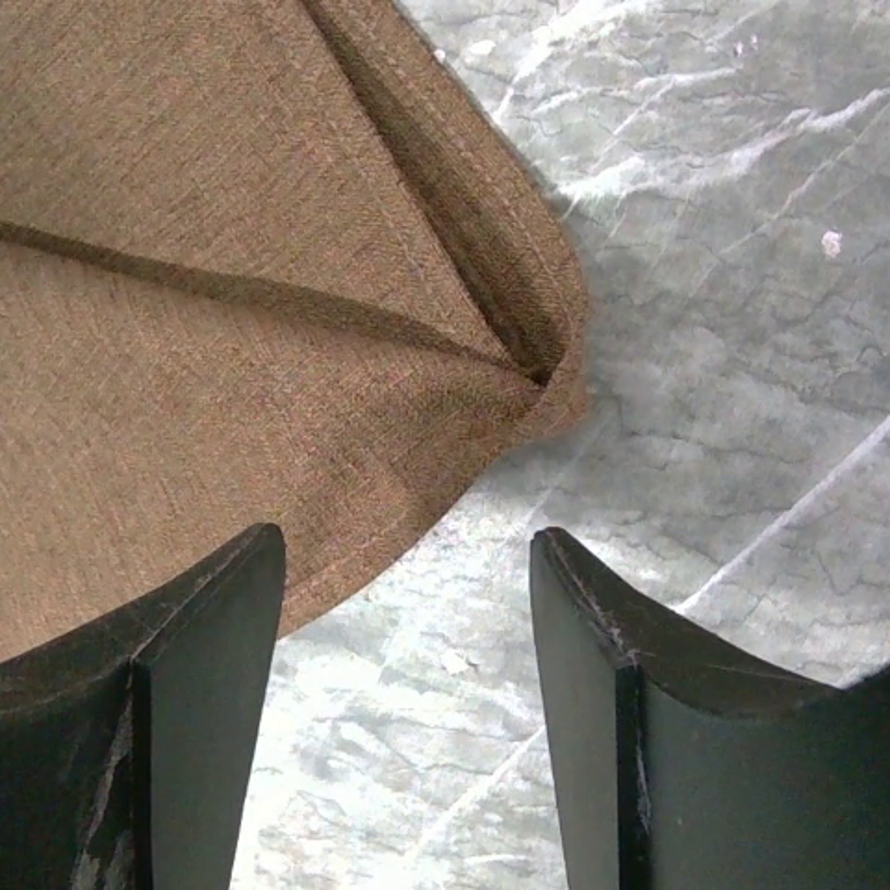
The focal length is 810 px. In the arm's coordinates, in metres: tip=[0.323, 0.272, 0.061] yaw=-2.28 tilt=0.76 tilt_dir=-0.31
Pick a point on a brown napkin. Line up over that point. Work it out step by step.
Brown napkin: at (108, 277)
Where the gripper would land: (478, 489)
Gap right in the picture ≈ -0.100 m
Gap up in the picture ≈ 0.050 m
Picture right, in the arm's axes = (cos(yaw), sin(yaw)) = (cos(-2.28), sin(-2.28)) = (-0.651, -0.759)
Picture up, in the arm's axes = (-sin(yaw), cos(yaw)) = (0.759, -0.651)
Move = gap right * picture right + gap up * picture up = -0.100 * (-0.651, -0.759) + 0.050 * (0.759, -0.651) = (0.103, 0.043) m
New position = tip + move = (0.323, 0.272) + (0.103, 0.043) = (0.426, 0.315) m
Distance to move = sqrt(0.103^2 + 0.043^2) = 0.112 m
Lined up to begin with (within 0.02 m)? 0.112 >= 0.02, so no
